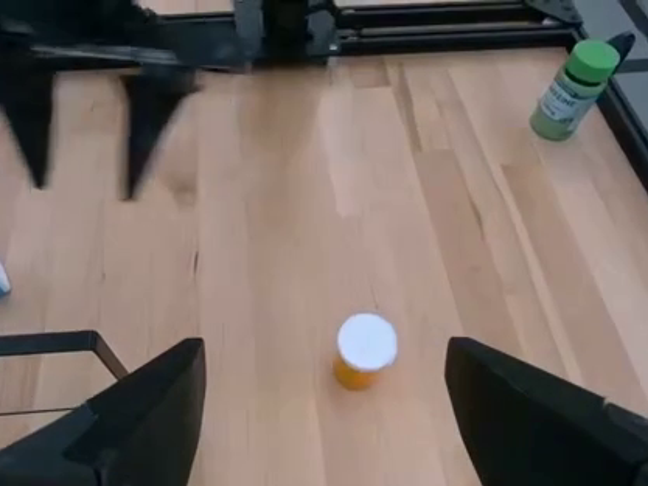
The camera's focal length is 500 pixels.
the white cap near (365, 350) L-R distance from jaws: right 5.4 centimetres
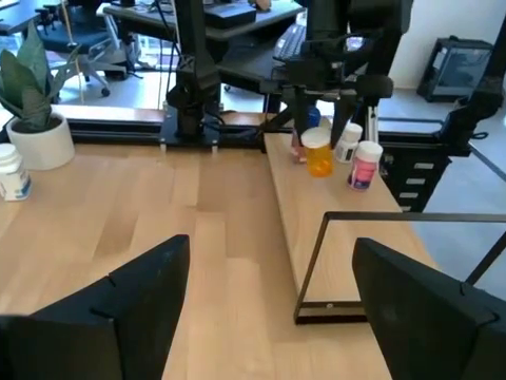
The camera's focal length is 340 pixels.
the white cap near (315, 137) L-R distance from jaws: right 10.2 centimetres
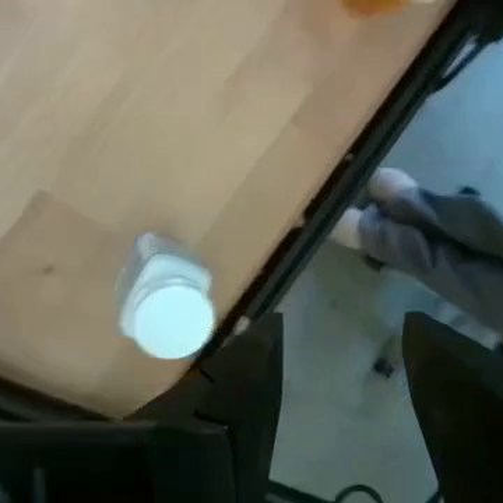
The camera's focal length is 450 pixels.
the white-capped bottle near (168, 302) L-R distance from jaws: left 7.2 centimetres
